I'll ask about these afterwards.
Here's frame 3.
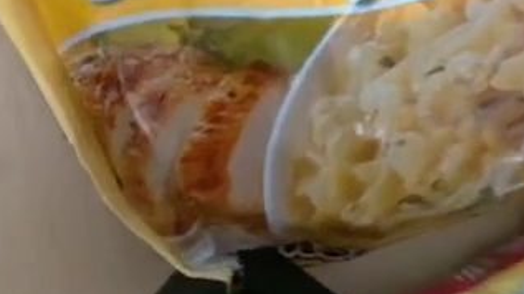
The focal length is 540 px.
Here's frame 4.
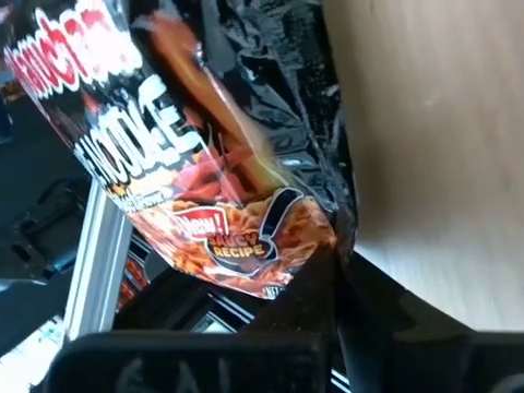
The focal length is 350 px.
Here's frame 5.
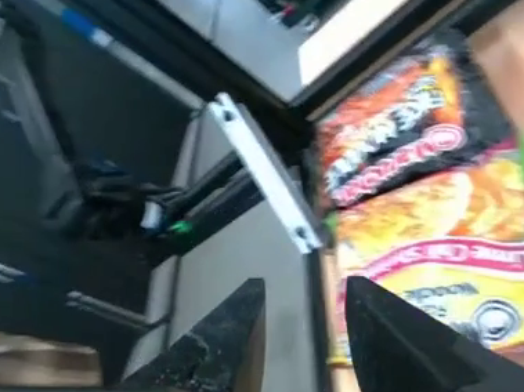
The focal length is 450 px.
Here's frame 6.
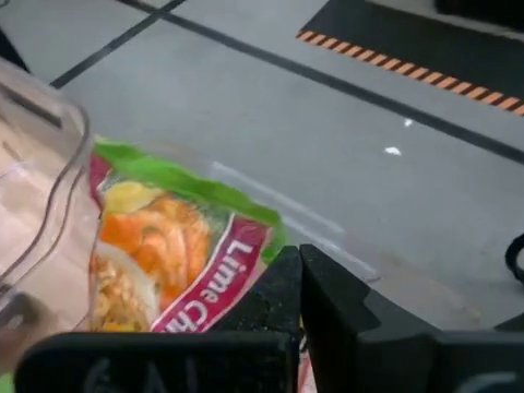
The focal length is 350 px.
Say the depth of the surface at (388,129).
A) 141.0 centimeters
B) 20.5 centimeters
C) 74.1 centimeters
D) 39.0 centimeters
A

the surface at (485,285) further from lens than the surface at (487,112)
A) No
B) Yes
A

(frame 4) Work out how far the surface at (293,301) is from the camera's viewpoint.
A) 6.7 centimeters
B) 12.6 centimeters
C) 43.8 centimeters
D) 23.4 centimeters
A

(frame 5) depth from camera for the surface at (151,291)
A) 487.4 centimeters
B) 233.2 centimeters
B

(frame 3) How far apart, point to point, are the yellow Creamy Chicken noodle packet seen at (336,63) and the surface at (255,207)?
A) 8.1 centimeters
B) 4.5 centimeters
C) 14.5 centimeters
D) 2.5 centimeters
D

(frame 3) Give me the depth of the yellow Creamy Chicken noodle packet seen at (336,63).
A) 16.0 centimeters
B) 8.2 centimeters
B

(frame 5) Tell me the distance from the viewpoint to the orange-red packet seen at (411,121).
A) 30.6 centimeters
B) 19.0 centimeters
A

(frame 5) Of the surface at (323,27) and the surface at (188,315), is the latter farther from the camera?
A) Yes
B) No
A

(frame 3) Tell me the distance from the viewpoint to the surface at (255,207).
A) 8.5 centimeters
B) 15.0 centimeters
A

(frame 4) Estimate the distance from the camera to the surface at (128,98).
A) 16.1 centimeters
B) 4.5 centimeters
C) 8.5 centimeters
C

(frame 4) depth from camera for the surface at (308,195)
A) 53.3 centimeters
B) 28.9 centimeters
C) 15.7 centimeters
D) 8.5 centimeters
D

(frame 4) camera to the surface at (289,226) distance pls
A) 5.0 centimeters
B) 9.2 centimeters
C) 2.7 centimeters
B

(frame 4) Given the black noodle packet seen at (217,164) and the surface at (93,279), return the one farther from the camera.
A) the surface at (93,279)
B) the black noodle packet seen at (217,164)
A

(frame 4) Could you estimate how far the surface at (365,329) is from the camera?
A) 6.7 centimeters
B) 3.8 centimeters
A

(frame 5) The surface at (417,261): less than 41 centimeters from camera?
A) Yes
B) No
A

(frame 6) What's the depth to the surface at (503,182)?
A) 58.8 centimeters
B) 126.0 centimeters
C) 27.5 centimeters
B

